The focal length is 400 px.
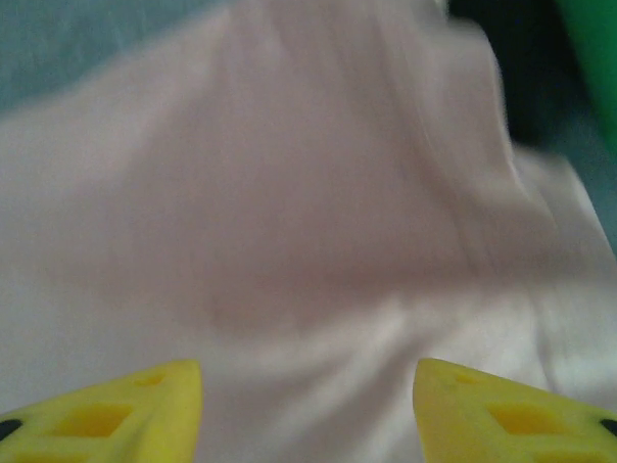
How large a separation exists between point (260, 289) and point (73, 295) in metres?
0.068

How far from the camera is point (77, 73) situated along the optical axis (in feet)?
0.455

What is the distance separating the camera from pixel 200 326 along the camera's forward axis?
0.456ft

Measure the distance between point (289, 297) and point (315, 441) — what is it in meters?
0.050

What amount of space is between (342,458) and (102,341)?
0.308 feet

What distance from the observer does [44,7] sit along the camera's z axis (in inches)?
5.46

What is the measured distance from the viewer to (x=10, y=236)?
0.468 feet

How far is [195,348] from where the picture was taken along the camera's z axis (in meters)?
0.139

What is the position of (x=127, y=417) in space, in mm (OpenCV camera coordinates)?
(-30, 30, 65)

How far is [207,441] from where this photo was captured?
5.53 inches

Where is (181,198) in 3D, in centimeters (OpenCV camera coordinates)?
(-4.4, -1.1, 13.8)

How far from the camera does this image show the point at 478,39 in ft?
0.422

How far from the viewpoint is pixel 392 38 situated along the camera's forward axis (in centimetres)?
13.0

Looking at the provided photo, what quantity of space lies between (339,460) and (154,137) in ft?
0.422

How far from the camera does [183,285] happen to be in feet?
0.456

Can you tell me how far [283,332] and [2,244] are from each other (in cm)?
10.7

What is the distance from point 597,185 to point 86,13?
0.598 ft

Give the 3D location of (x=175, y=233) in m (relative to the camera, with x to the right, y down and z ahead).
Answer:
(-0.046, 0.001, 0.138)
